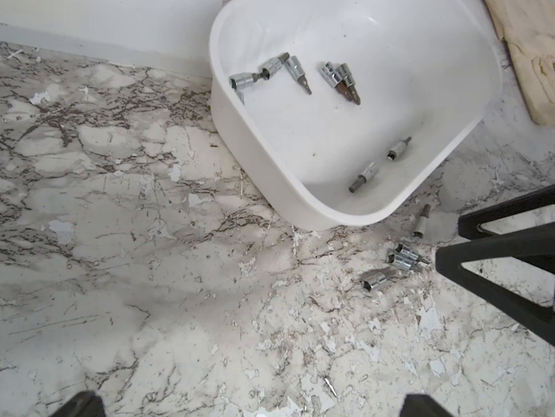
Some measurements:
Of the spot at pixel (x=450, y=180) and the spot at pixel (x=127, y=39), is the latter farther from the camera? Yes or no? no
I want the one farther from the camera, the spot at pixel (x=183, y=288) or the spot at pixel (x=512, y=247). the spot at pixel (x=183, y=288)
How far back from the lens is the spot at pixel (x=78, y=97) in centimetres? 22.0 centimetres
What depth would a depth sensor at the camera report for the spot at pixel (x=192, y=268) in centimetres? 21.6 centimetres
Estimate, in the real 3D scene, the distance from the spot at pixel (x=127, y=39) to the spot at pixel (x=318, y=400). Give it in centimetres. 28.1 centimetres
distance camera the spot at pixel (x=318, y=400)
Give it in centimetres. 22.4 centimetres
